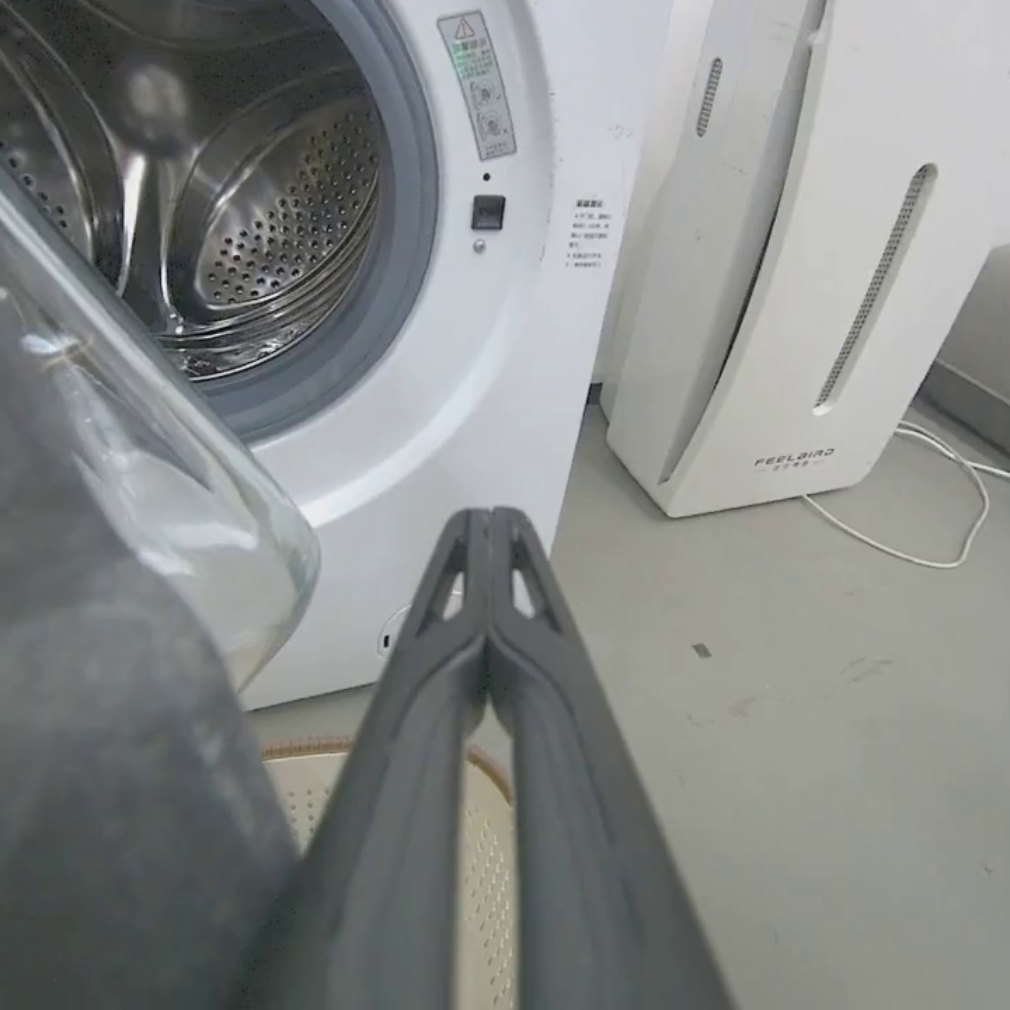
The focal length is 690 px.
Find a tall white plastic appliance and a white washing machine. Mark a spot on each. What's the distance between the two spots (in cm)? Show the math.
Tall white plastic appliance: pixel (874, 103), depth ≈ 63.6 cm
White washing machine: pixel (387, 345), depth ≈ 48.4 cm
Offset in the image plane ≈ 51.3 cm
Depth offset = 63.6 - 48.4 = 15.2 cm
Distance = sqrt(offset in the image plane^2 + depth offset^2) = sqrt(51.3^2 + 15.2^2) = 53.5 cm
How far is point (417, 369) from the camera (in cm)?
50.1
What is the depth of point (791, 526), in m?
1.02
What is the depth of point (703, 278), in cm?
86.9
